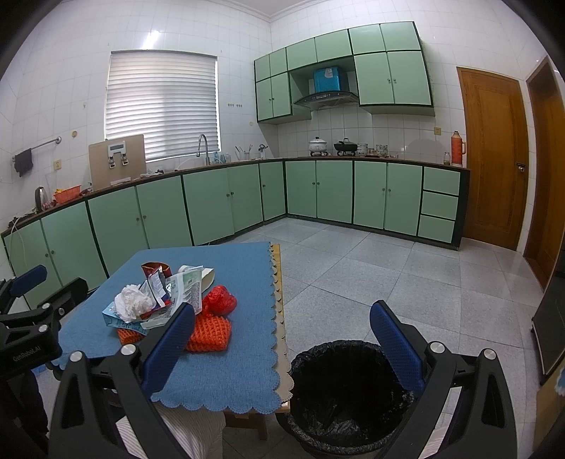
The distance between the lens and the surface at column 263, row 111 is 106 inches.
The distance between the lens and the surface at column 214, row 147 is 96 inches.
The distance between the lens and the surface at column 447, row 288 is 45 inches.
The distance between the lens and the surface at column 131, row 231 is 57 inches.
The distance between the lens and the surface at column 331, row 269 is 61 inches.
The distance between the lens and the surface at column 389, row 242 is 76 inches.
